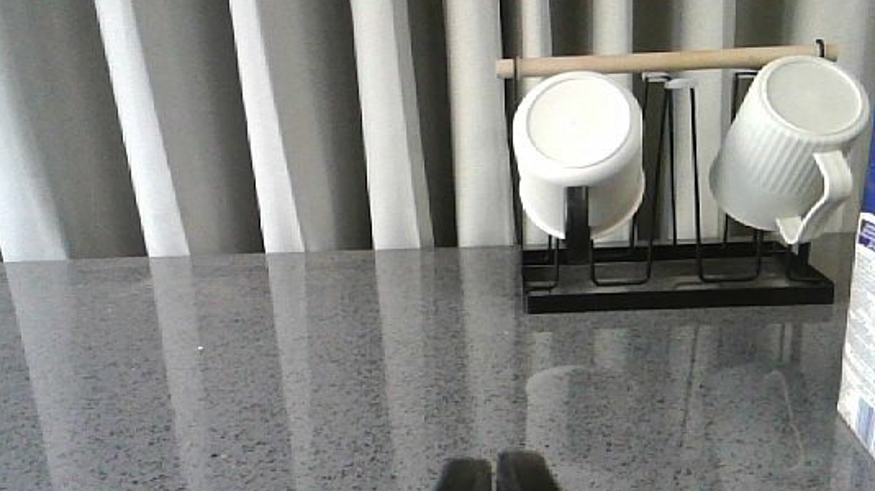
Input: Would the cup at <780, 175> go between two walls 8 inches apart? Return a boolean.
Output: True
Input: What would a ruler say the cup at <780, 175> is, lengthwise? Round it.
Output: 5 inches.
